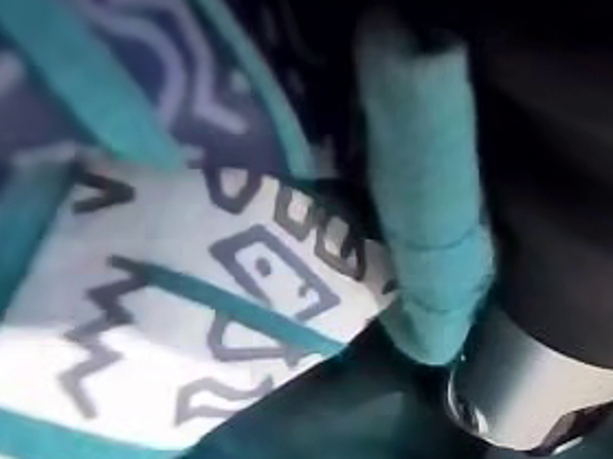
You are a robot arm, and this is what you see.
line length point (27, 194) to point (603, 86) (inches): 2.4
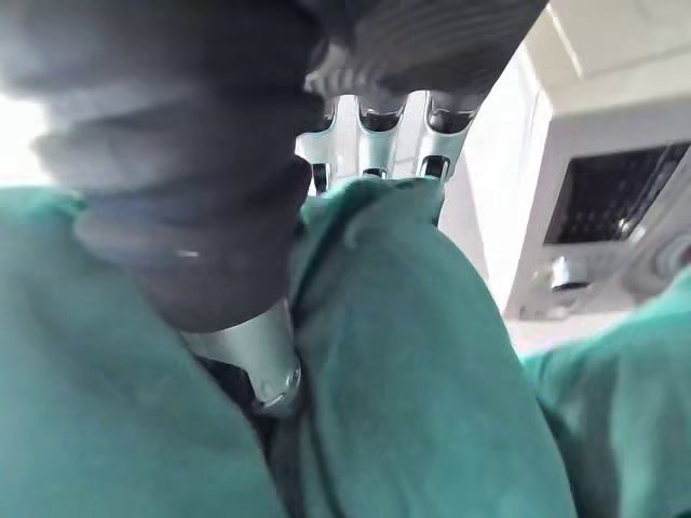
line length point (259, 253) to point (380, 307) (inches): 1.6
